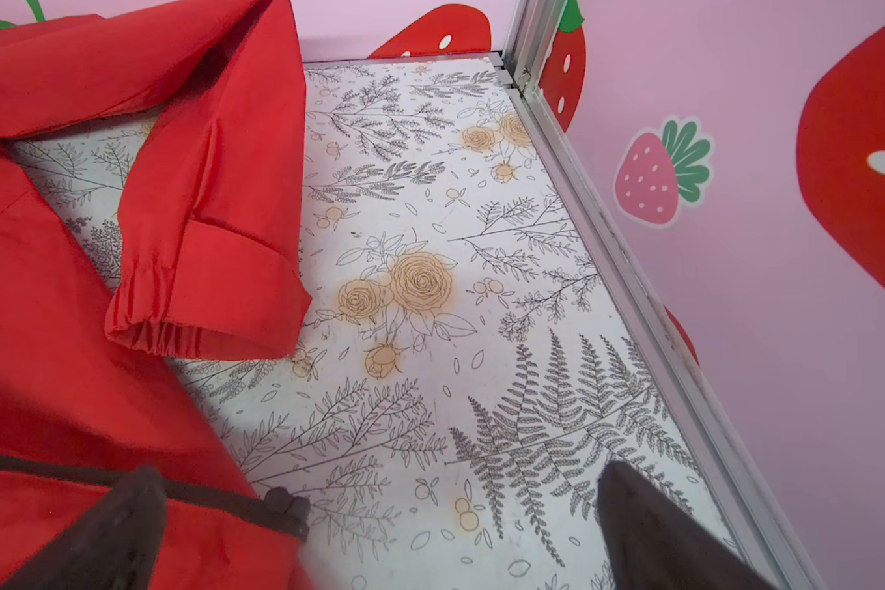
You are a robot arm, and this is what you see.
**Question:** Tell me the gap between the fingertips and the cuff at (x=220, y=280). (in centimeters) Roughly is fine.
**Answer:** 14 cm.

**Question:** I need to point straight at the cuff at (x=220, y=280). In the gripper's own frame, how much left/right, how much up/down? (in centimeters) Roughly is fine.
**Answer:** Left 8 cm and down 2 cm.

